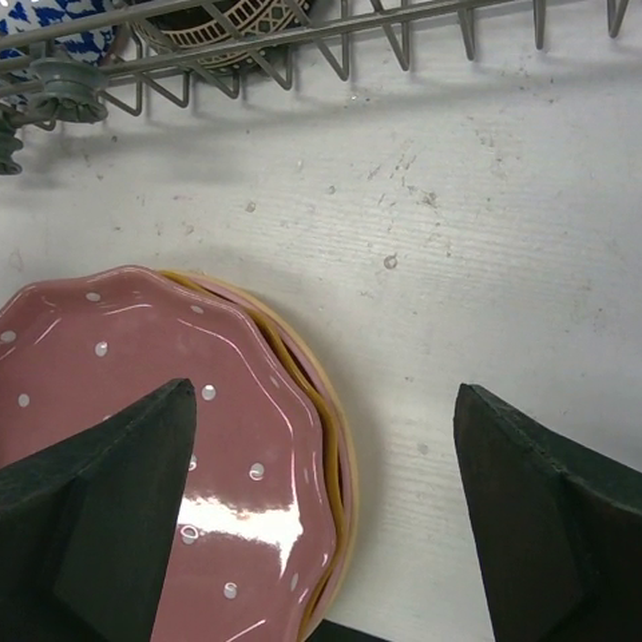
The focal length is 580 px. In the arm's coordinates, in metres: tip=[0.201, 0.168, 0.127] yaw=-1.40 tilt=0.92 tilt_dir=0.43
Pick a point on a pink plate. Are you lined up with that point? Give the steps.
Pink plate: at (99, 335)
Where the gripper would land if lowered vertically: (412, 360)
Error right in the image ≈ -0.135 m
Error up in the image ≈ 0.012 m
Image right, in the arm's axes = (cos(yaw), sin(yaw)) = (cos(-1.40), sin(-1.40)) = (0.170, -0.985)
Image up, in the arm's axes = (-sin(yaw), cos(yaw)) = (0.985, 0.170)
Move = error right × image right + error up × image up = -0.135 × (0.170, -0.985) + 0.012 × (0.985, 0.170) = (-0.011, 0.135) m
Target = tip + move = (0.201, 0.168) + (-0.011, 0.135) = (0.190, 0.303) m
Length of the move = √((-0.011)² + 0.135²) = 0.135 m
Lined up (within 0.02 m)? 0.135 ≥ 0.02, so no
